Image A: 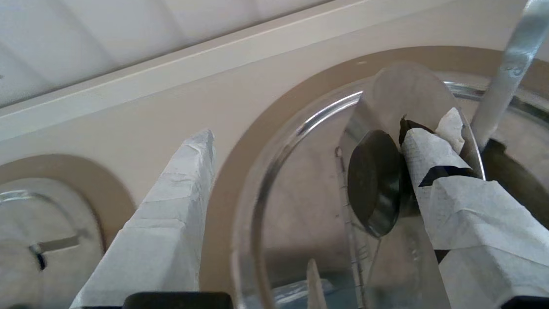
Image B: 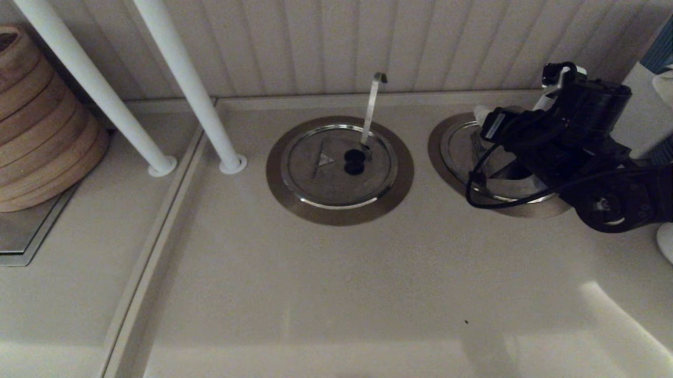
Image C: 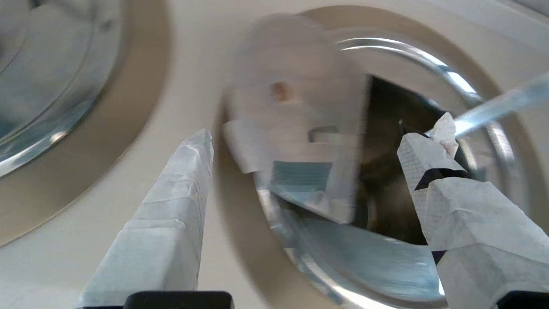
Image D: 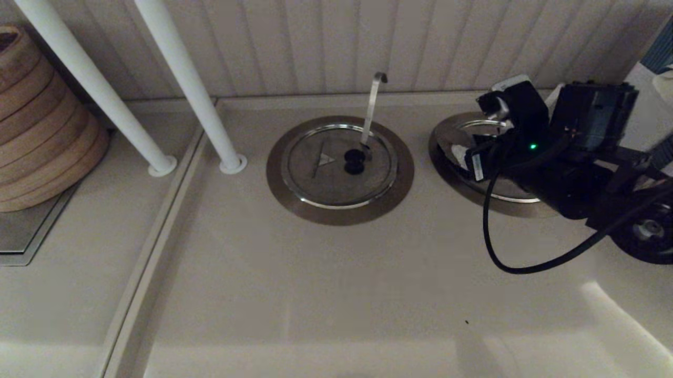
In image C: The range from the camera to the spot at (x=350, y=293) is 0.205 m.
